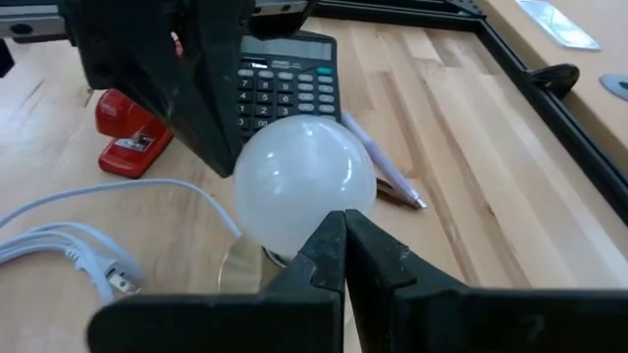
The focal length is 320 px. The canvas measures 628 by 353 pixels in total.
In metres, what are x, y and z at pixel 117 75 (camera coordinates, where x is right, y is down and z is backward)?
(-0.089, -0.046, -0.144)

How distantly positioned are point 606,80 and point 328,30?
435mm

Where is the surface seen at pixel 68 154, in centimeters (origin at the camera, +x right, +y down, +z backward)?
(-21.9, -2.0, -28.2)

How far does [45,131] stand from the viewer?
29.4 centimetres

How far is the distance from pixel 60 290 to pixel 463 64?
53.2 cm

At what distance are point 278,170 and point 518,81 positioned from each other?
1.542 feet

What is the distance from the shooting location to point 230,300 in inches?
1.39

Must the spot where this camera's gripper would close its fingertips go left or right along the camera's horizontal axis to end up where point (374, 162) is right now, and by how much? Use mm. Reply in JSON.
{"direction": "right", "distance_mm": 50}

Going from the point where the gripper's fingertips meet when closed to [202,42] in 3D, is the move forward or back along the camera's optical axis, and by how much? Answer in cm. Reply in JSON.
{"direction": "forward", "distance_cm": 2.6}

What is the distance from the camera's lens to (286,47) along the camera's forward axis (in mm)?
371

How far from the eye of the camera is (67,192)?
25.6 cm

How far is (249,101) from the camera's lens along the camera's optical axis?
1.076 ft

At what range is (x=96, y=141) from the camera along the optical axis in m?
0.296

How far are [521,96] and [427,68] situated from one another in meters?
0.135

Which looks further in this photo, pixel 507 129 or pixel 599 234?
pixel 507 129

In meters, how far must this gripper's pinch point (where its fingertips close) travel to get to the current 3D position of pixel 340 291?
0.050

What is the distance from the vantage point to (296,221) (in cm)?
11.2

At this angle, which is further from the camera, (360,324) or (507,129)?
(507,129)

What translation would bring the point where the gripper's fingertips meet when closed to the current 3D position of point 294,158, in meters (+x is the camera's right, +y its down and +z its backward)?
(-0.018, -0.025, -0.011)

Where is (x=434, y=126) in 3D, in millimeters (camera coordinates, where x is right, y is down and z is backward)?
(140, -58, -371)

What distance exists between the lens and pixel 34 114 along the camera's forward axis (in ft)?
1.005

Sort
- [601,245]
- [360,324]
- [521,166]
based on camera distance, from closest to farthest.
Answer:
[360,324], [601,245], [521,166]

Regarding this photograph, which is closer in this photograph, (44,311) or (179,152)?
(44,311)

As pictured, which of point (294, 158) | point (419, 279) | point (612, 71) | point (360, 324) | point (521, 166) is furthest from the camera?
point (612, 71)

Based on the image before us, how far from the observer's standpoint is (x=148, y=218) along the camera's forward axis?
0.254 m

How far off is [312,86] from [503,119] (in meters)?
0.249

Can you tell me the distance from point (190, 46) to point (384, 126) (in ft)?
0.838
